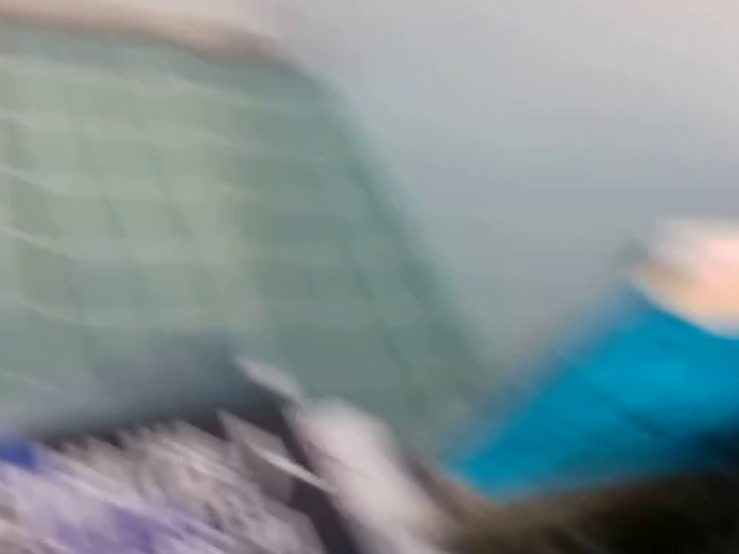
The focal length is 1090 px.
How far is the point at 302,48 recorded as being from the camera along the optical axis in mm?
819

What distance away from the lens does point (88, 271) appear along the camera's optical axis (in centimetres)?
54.3

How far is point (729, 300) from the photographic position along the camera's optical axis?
1.275 ft

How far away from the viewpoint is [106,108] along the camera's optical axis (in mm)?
642

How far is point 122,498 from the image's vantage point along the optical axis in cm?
34.6

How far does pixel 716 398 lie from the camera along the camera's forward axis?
43.8 centimetres

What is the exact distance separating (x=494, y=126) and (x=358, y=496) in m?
0.360

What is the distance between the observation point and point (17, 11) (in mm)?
651

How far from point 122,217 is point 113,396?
22.1 cm

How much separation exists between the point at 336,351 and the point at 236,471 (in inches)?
9.26

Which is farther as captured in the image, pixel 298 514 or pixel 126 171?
pixel 126 171

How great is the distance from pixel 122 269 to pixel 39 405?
20.1 cm

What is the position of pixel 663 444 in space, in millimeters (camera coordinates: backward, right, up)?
(-464, 126, -72)

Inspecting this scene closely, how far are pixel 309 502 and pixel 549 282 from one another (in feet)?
1.098

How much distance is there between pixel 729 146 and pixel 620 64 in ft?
0.279

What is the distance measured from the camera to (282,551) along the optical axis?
1.196ft

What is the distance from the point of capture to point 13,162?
1.881ft

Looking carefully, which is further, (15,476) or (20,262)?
(20,262)

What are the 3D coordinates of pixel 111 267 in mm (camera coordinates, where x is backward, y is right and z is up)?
(-553, -129, 4)

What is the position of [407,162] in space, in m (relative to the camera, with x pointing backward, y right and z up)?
(-0.763, 0.026, 0.079)
